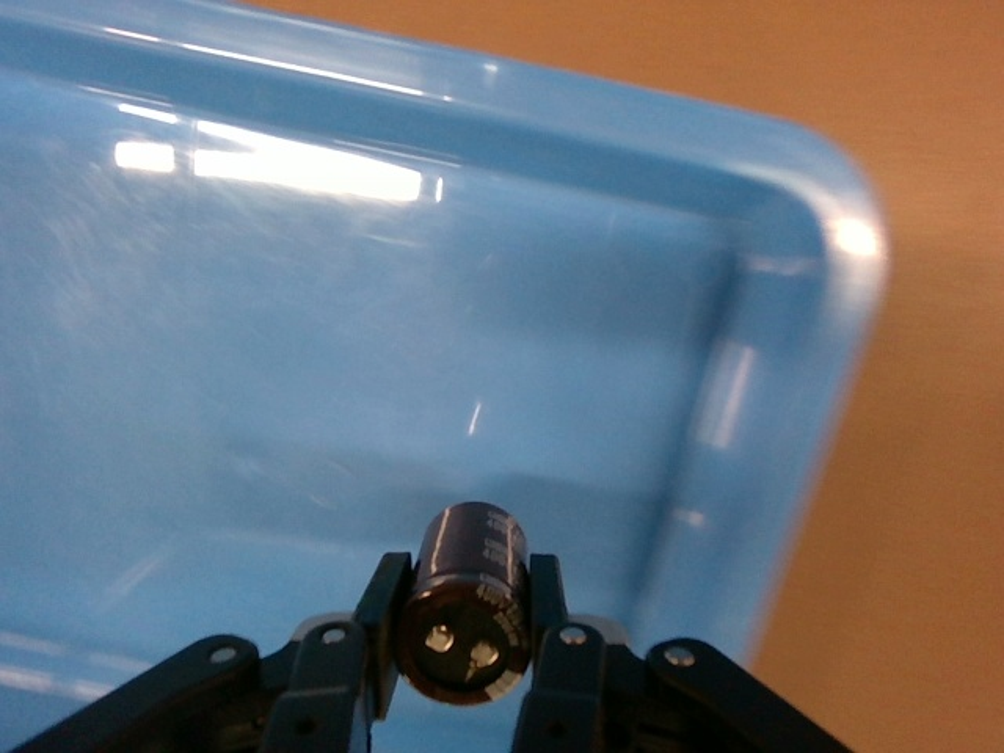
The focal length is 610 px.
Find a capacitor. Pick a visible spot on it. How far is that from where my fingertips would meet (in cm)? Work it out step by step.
Where the fingertips would meet: at (468, 613), depth ≈ 16.4 cm
Capacitor: at (468, 598), depth ≈ 12.5 cm
Forward = object depth - fingertip depth = 12.5 - 16.4 = -3.9 cm
Right of the fingertips ≈ 0.2 cm
Down from the fingertips ≈ -1.8 cm
Total distance = sqrt(forward^2 + right^2 + down^2) = sqrt((-3.9)^2 + 0.2^2 + (-1.8)^2) = 4.3 cm
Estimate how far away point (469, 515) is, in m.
0.158
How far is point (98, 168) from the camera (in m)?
0.183
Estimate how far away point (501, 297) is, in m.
0.188
